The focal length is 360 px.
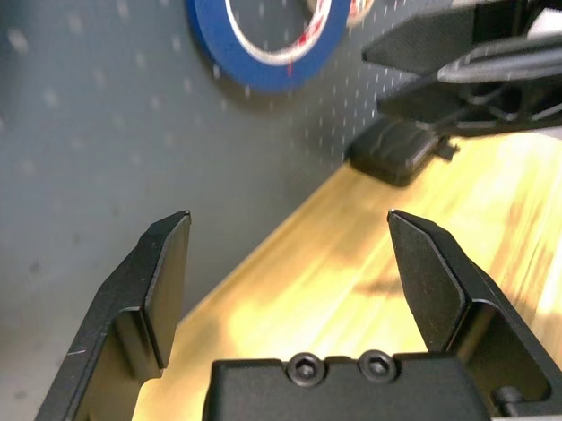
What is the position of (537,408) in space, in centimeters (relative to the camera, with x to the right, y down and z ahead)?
(4.5, 3.5, 6.1)

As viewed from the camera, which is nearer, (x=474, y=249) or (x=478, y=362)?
(x=478, y=362)

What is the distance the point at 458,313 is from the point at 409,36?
0.201 meters

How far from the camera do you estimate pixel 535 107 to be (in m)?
0.157

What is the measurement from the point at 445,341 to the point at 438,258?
2.1 centimetres

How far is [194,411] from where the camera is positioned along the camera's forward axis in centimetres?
26.8

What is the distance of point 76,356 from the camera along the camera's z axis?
0.068m

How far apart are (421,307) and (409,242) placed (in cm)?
2.1

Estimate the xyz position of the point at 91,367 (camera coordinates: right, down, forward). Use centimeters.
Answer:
(-3.6, 3.0, 6.6)

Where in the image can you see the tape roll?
(271, 32)

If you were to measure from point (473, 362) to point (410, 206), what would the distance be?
349 millimetres

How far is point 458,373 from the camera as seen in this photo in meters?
0.060

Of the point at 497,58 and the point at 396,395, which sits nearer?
the point at 396,395

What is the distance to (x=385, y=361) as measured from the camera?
0.202 ft

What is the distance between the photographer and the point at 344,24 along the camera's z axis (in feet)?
0.870

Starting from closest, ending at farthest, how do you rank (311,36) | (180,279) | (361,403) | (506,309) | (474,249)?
(361,403) < (506,309) < (180,279) < (311,36) < (474,249)

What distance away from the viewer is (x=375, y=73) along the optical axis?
440 mm

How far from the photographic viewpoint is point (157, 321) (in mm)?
88
